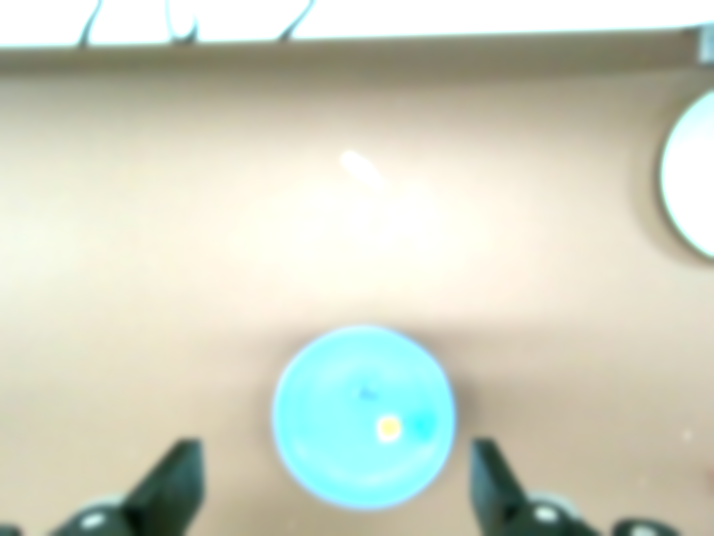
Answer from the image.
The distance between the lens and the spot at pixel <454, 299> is 0.513 metres.
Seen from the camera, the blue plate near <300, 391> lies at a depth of 0.511 metres.
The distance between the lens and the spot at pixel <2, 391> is 0.545 metres.
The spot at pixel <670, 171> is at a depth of 0.487 metres.
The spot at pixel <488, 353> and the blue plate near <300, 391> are 0.216 metres apart.
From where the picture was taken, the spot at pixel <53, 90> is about 0.542 metres away.
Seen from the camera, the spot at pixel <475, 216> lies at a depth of 0.511 metres.
